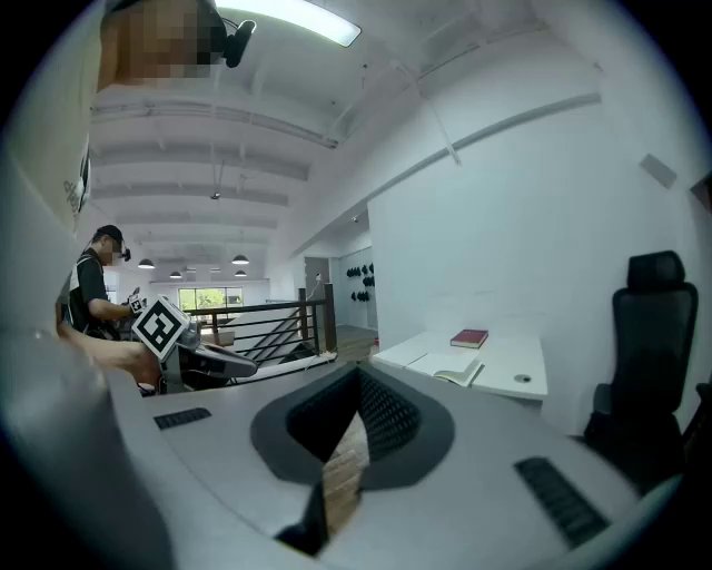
Input: Taking 1.2 metres as the threshold, is the notebook at (452, 371) beyond it from the camera?
Options: Yes | No
Output: No
Input: Work out how far point (240, 287) is from the camera's viewpoint.
Options: 5.18 metres | 8.65 metres | 24.13 metres | 14.45 metres
Output: 5.18 metres
Input: distance from camera to point (460, 242)?
Options: 1.03 metres | 0.53 metres
Output: 1.03 metres
Input: Can you tell how far point (244, 198) is from the camera?
Options: 3.36 metres | 7.25 metres | 15.64 metres
Output: 3.36 metres
